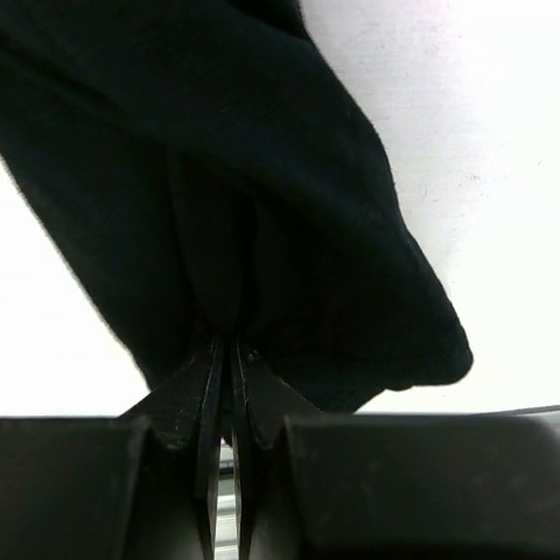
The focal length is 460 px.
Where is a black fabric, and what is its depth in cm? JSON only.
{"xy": [203, 172], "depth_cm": 12.4}
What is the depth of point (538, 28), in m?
0.133
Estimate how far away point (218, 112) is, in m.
0.113
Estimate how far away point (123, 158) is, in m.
0.127
